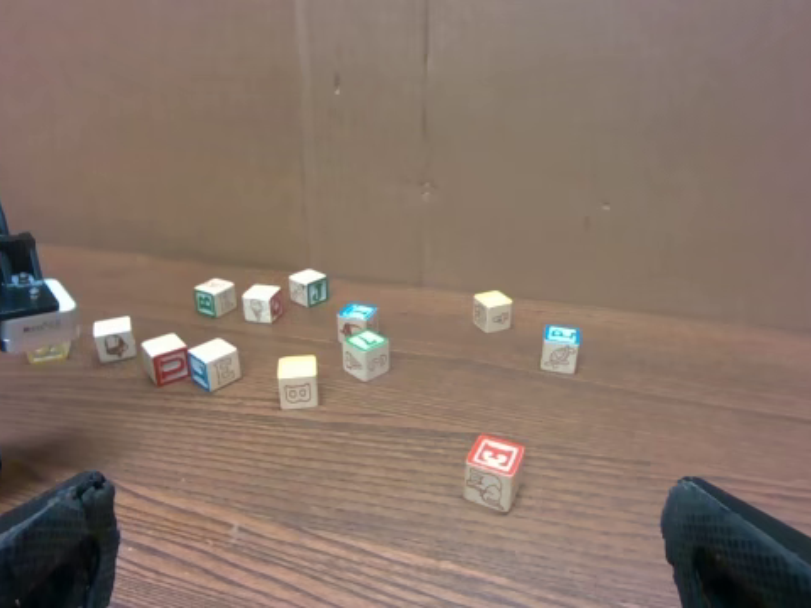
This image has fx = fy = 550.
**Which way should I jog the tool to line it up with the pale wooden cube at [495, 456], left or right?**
right

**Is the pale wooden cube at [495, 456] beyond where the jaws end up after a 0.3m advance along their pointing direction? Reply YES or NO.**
NO

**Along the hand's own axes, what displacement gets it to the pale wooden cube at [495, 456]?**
right 0.056m, then down 0.154m, then forward 0.194m

